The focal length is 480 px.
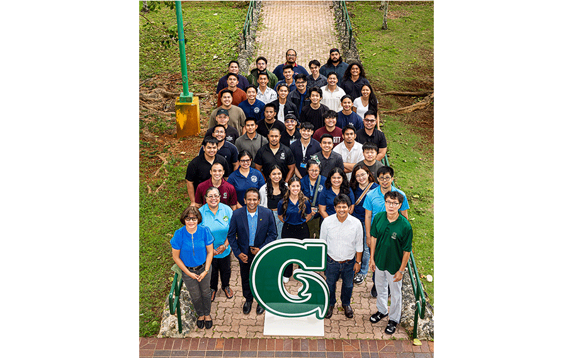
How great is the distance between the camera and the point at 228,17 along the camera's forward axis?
18641mm

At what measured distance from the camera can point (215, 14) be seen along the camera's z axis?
19.2 metres

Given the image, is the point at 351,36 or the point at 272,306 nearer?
the point at 272,306

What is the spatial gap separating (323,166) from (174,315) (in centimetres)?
308

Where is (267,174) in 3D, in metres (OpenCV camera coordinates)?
(-0.29, -0.06, 7.41)

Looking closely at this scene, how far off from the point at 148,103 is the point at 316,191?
8126 mm

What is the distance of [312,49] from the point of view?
15547 millimetres

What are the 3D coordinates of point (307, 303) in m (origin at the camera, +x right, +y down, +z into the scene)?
(0.28, 1.66, 6.38)

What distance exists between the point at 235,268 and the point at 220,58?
9572 mm

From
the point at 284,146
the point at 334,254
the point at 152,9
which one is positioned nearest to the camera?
the point at 334,254

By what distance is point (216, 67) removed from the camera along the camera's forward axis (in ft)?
49.9

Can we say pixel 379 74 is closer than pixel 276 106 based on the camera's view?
No

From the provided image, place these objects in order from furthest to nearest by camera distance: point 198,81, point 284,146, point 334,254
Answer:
point 198,81, point 284,146, point 334,254

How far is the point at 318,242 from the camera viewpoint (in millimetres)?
6055

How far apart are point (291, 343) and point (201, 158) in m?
2.98

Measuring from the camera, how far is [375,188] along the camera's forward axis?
6.76 m

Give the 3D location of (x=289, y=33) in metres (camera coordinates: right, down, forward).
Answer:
(0.12, -5.10, 16.75)

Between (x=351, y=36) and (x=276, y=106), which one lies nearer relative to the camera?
(x=276, y=106)

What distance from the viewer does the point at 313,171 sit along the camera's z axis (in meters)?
6.80

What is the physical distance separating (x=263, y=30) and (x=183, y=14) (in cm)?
393

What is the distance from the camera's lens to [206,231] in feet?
20.0

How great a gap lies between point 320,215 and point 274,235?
889 millimetres

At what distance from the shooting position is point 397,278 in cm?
627
